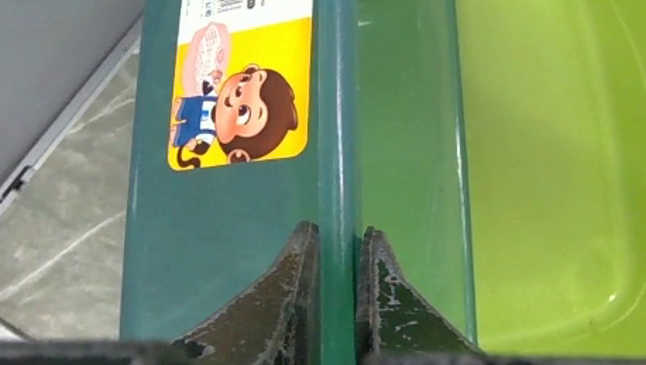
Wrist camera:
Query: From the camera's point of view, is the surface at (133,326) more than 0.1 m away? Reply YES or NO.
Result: YES
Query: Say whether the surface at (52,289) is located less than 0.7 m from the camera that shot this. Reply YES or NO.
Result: YES
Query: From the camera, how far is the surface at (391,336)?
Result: Approximately 0.082 m.
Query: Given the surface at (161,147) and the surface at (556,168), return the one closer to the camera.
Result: The surface at (161,147) is the nearer one.
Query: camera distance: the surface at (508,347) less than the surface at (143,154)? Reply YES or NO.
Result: NO
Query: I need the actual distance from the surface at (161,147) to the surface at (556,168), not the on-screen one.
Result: Roughly 0.358 m in a straight line.
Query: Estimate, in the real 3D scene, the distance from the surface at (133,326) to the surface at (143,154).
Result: Roughly 0.047 m.
